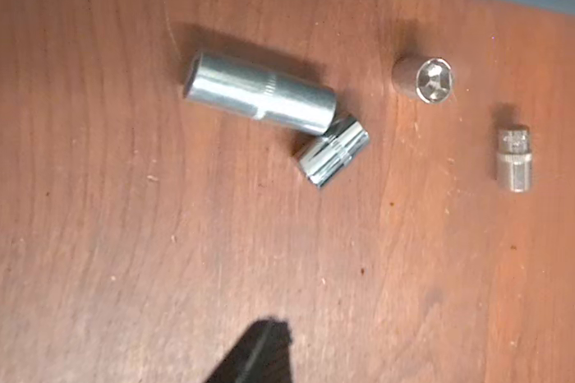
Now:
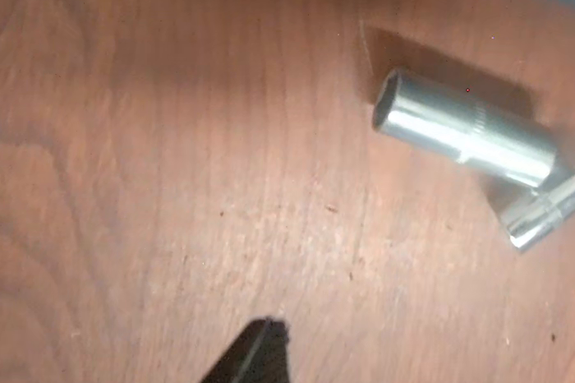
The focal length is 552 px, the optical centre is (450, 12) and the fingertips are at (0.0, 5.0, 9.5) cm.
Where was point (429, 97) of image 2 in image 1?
[227, 67]
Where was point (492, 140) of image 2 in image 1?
[282, 95]
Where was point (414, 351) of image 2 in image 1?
[240, 302]
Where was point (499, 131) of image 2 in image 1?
[288, 89]
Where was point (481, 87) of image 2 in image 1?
[273, 62]
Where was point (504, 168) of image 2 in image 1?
[296, 118]
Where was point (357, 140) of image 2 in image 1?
[172, 118]
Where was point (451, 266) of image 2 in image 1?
[266, 219]
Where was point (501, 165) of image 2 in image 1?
[292, 116]
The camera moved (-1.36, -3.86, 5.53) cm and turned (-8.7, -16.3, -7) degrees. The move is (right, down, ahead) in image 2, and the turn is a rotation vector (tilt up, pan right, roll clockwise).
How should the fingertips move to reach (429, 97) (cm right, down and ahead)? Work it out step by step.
Same point in image 1: (227, 67)
Lens distortion: small
Without the rotation = (227, 67) rotated by (8.7, 16.3, 7) degrees = (395, -35)
Parallax in y = -35 - 97 = -132 px
Pixels from centre = -35 - 12 = -47 px
Depth = (focal length * move down - pixels from centre * move ahead) / parallax = (552 * (-3.86) - (-47) * 5.53) / (-132) = (-2130.72 - (-259.91)) / (-132) = -1870.81 / (-132) = 14.2 cm
Right of the camera: about -0.6 cm
Down from the camera: about 2.0 cm
Offset = (right, down, depth) - fingertips = (-0.6, 2.0, 14.2) - (0.0, 5.0, 9.5) = (-0.6, -3.0, 4.7) cm
Is that point where the fingertips would close? no
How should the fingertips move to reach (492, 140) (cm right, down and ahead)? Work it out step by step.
Same point in image 1: (282, 95)
Lens distortion: small
Without the rotation = (282, 95) rotated by (8.7, 16.3, 7) degrees = (441, -2)
Parallax in y = -2 - 140 = -142 px
Pixels from centre = -2 - 12 = -14 px
Depth = (focal length * move down - pixels from centre * move ahead) / parallax = (552 * (-3.86) - (-14) * 5.53) / (-142) = (-2130.72 - (-77.42)) / (-142) = -2053.3 / (-142) = 14.5 cm
Right of the camera: about 1.1 cm
Down from the camera: about 3.1 cm
Offset = (right, down, depth) - fingertips = (1.1, 3.1, 14.5) - (0.0, 5.0, 9.5) = (1.1, -1.9, 5.0) cm
Is that point where the fingertips would close? no
